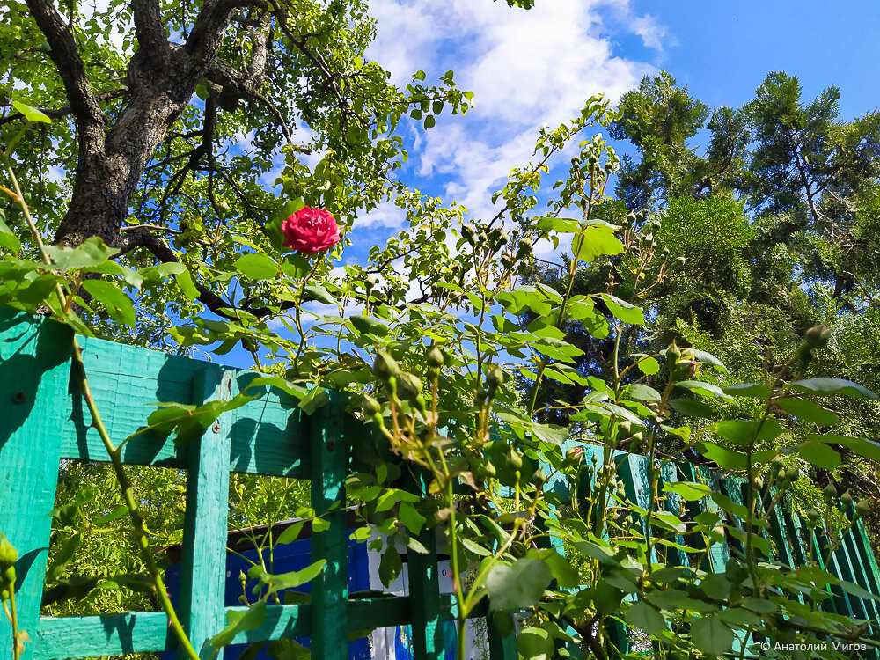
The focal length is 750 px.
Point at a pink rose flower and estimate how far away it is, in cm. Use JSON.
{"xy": [310, 231], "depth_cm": 87.1}
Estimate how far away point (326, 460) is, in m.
0.915
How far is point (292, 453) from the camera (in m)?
0.918
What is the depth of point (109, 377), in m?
0.773
